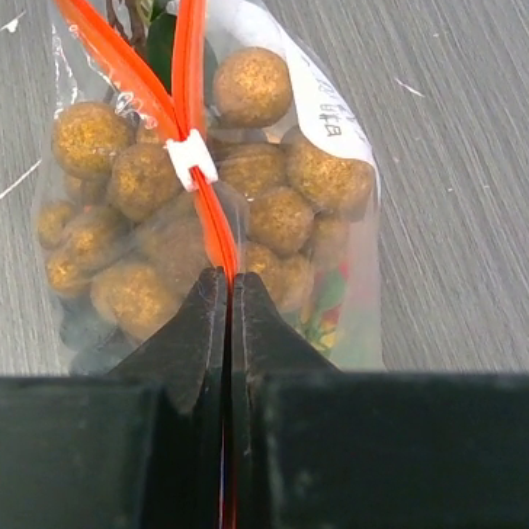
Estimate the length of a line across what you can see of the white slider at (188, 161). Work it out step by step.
Real size: about 1.0 cm
Edges: (173, 168), (208, 153)
Size in the image = sqrt((208 - 173)^2 + (168 - 153)^2) = 38 px
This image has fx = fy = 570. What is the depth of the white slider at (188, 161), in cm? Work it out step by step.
Depth = focal length * real size / size in the image = 570 * 1.0 / 38 = 15.0 cm
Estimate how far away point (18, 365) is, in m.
0.332
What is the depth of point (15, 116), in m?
0.387
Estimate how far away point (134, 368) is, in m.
0.084
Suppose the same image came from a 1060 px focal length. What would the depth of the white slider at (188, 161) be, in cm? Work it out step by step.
Depth = focal length * real size / size in the image = 1060 * 1.0 / 38 = 27.9 cm
